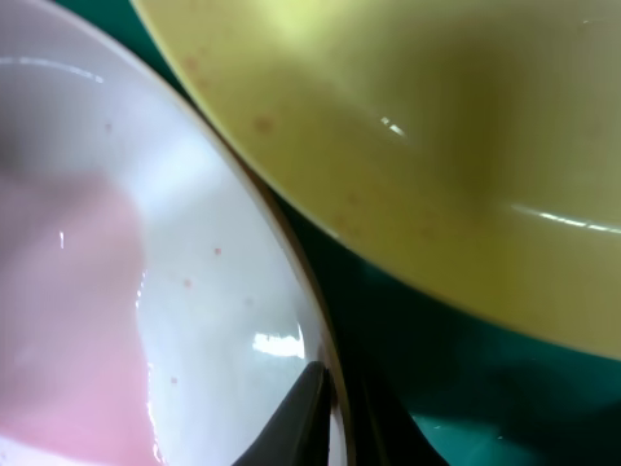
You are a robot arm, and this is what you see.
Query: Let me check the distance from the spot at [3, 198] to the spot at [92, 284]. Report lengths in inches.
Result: 1.4 in
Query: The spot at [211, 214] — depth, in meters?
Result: That's 0.103 m.
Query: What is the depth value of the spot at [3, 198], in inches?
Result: Looks like 5.0 in.
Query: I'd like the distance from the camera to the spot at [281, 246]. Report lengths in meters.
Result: It's 0.097 m away.
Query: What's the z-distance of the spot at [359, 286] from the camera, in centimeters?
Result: Depth: 9.5 cm.
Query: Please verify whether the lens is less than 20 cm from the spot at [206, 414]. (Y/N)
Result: Y
